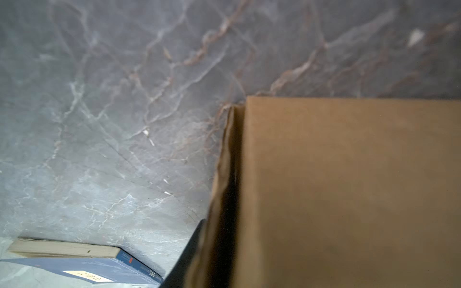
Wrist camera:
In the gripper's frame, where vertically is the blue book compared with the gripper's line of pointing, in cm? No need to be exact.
down by 11

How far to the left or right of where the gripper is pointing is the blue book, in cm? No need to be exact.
left by 20

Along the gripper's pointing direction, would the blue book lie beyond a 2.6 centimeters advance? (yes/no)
yes

